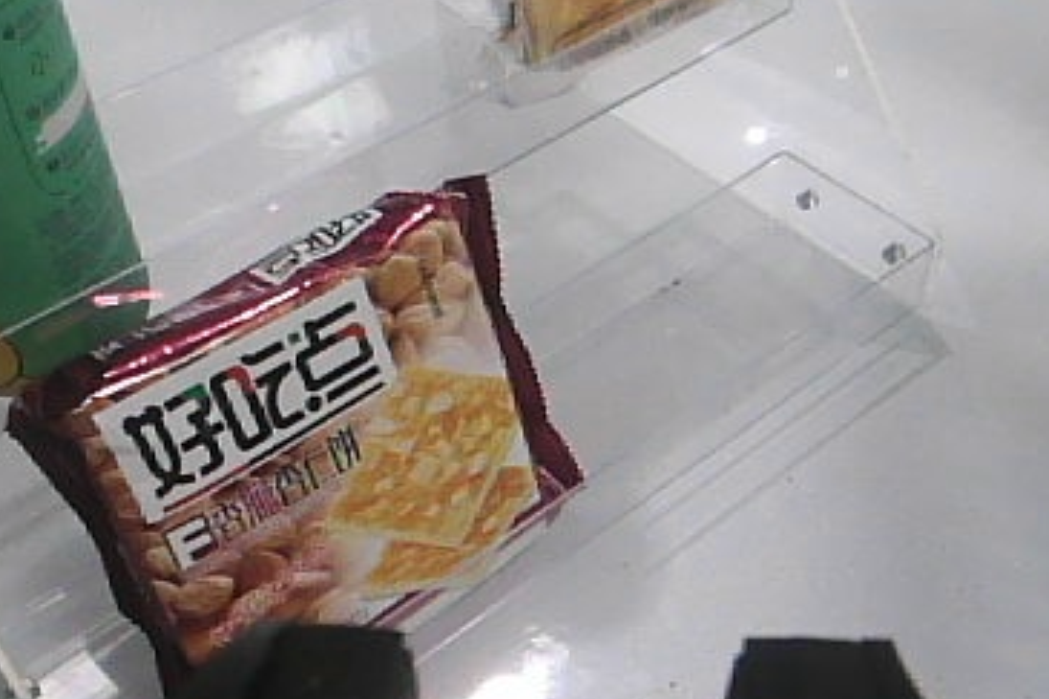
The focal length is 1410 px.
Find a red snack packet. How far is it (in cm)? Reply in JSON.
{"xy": [326, 444], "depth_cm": 39.1}
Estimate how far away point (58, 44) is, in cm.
33.8
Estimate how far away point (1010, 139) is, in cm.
62.0
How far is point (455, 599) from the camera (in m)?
0.447
